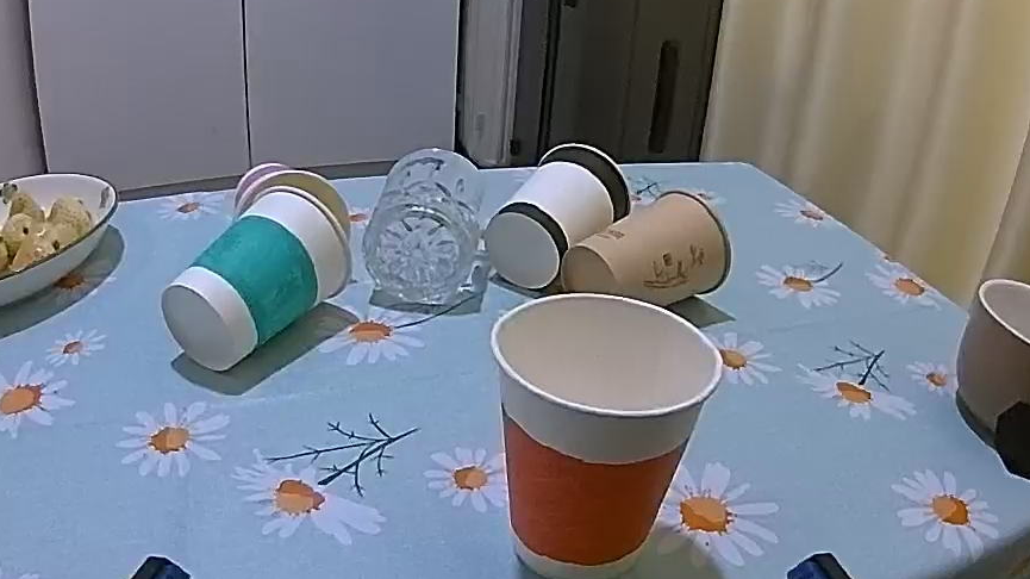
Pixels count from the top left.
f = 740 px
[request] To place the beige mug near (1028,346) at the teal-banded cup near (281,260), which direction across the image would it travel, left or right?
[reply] Left.
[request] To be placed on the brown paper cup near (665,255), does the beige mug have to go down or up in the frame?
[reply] Up.
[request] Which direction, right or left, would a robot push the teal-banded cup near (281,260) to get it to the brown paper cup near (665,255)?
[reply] Right.
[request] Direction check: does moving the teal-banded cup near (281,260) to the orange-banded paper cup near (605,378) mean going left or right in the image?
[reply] Right.
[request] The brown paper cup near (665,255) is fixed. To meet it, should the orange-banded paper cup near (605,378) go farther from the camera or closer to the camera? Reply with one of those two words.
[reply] Farther.
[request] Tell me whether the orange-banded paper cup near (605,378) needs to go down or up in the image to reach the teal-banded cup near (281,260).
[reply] Up.
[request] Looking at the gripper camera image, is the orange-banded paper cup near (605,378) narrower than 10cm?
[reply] Yes.
